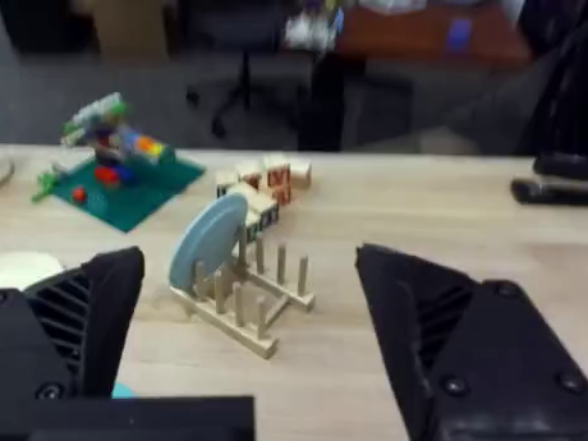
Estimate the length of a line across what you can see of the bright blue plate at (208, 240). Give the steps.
Physical size ≈ 10.3 cm
Edges: (183, 289), (234, 194)
Apparent size = √((234 − 183)² + (289 − 194)²) = 108 px
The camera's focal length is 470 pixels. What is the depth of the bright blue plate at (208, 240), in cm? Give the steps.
Distance = focal length × physical size ÷ apparent size = 470 × 10.3 ÷ 108 = 44.8 cm
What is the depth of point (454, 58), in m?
1.254
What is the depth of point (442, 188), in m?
0.627
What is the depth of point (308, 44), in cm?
131.3
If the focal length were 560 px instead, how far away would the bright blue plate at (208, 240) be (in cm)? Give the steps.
Distance = focal length × physical size ÷ apparent size = 560 × 10.3 ÷ 108 = 53.4 cm
